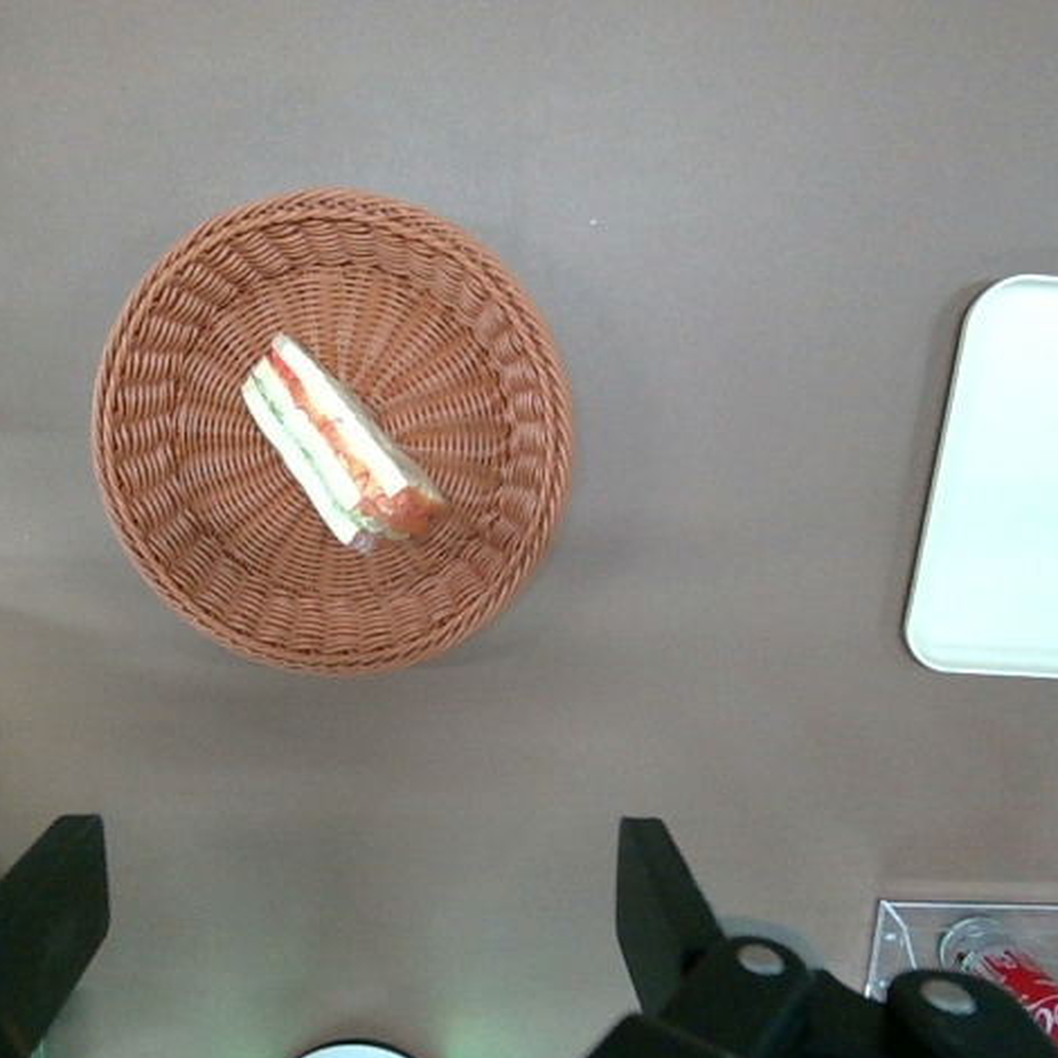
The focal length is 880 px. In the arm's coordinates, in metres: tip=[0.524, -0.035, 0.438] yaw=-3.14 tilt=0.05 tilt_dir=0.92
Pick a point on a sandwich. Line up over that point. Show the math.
Sandwich: pixel (343, 442)
Where the gripper would land: (426, 522)
Error right in the picture ~ -0.045 m
Error up in the picture ~ 0.046 m
Picture right, in the arm's axes = (cos(yaw), sin(yaw)) = (cos(-3.14), sin(-3.14)) = (-1.000, -0.002)
Picture up, in the arm's axes = (-sin(yaw), cos(yaw)) = (0.002, -1.000)
Move = error right * picture right + error up * picture up = -0.045 * (-1.000, -0.002) + 0.046 * (0.002, -1.000) = (0.045, -0.046) m
New position = tip + move = (0.524, -0.035) + (0.045, -0.046) = (0.569, -0.081) m
Length of the move = sqrt(0.045**2 + (-0.046)**2) = 0.064 m
Lined up before the move (within 0.02 m)? 0.064 >= 0.02, so no
